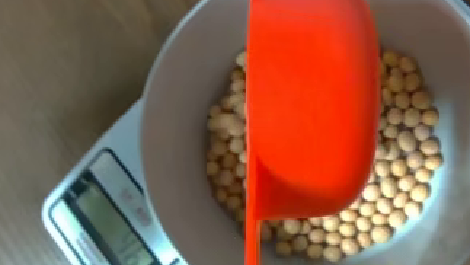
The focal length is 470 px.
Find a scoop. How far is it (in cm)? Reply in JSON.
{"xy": [313, 40], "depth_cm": 9.6}
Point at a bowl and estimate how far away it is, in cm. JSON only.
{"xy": [429, 25], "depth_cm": 15.2}
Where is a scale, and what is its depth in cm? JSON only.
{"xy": [105, 230], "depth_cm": 24.1}
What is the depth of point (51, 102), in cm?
26.8
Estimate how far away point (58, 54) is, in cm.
26.6
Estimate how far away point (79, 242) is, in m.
0.247
